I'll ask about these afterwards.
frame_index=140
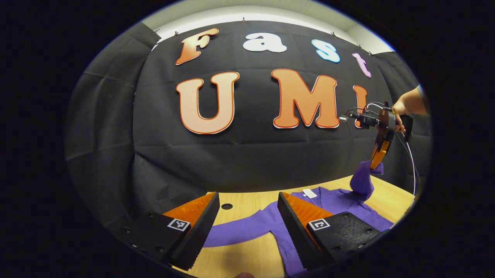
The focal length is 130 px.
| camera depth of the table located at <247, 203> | 60 cm |
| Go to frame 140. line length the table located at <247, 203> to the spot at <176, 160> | 48 cm |
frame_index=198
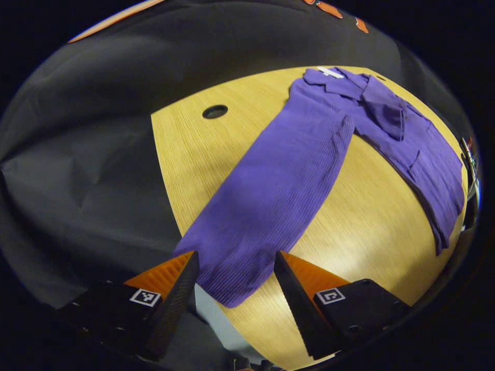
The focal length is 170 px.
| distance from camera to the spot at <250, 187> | 19 cm |
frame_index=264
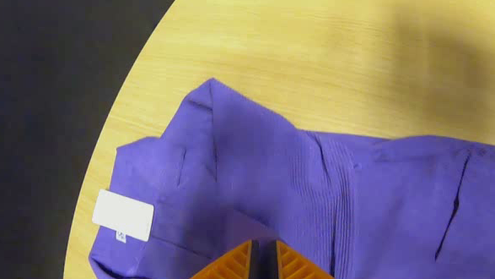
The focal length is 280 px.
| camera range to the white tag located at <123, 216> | 30 cm |
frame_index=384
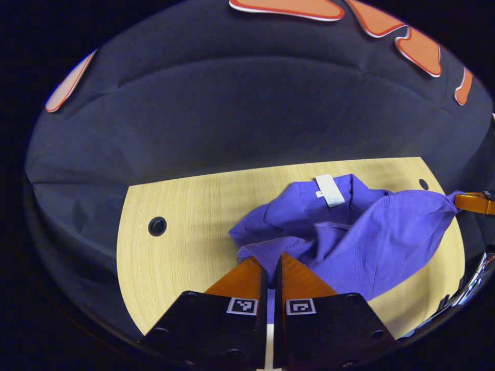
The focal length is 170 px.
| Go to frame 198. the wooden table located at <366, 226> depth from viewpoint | 16 cm |
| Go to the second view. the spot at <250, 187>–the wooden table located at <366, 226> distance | 16 cm |
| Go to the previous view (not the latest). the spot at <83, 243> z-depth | 31 cm |
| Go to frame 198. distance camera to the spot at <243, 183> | 19 cm |
